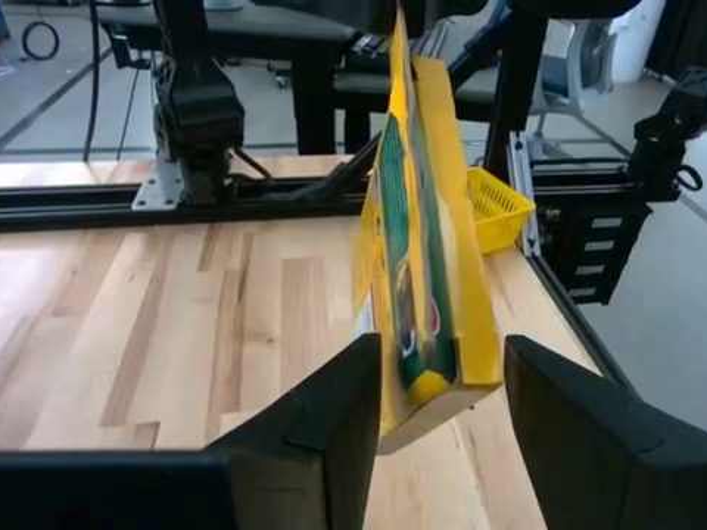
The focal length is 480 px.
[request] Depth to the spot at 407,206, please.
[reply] ~12.4 cm.
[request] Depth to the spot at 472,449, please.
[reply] ~34.1 cm.
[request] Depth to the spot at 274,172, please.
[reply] ~67.7 cm.
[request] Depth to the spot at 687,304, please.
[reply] ~169.3 cm.
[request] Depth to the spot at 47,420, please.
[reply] ~37.2 cm.
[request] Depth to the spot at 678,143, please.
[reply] ~58.8 cm.
